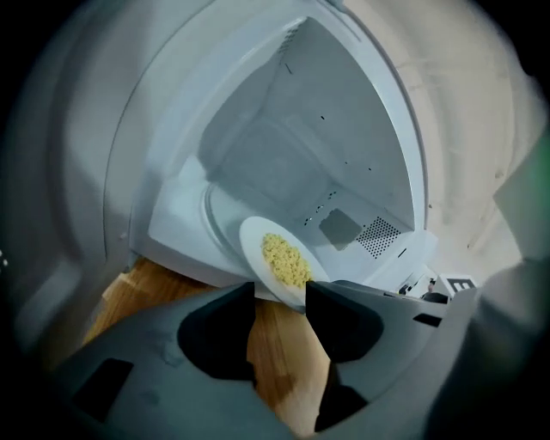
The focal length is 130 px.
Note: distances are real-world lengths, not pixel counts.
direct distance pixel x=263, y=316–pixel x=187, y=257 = 12cm
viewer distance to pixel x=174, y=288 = 10cm
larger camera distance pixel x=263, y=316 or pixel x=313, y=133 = pixel x=313, y=133
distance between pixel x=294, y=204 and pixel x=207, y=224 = 27cm
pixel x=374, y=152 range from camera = 15cm
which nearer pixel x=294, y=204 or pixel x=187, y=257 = pixel x=187, y=257
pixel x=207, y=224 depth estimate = 13cm
